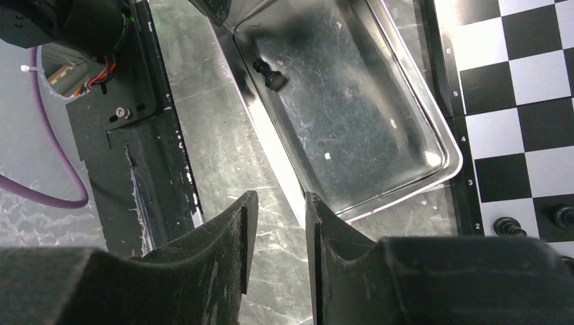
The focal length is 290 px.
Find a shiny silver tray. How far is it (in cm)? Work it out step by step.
Pixel: (367, 145)
Edge pixels: (259, 137), (414, 64)
Span in the image = √((414 − 259)² + (137 − 64)²) = 171 px
True span ≈ 13.9 cm
Distance = focal length × true span ÷ span in the image = 290 × 13.9 ÷ 171 = 23.6 cm
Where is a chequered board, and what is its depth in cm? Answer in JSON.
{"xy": [505, 38], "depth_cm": 20.2}
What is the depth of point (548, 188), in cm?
19.7
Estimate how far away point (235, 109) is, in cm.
27.3
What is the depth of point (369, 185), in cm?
24.0
